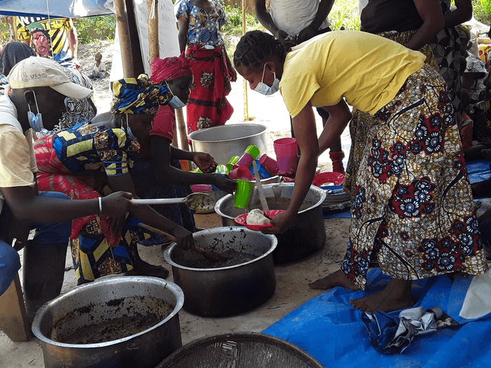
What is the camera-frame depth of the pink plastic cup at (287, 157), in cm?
355.7
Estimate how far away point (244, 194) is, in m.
2.844
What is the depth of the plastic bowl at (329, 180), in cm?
348.8
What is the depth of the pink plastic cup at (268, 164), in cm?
356.2
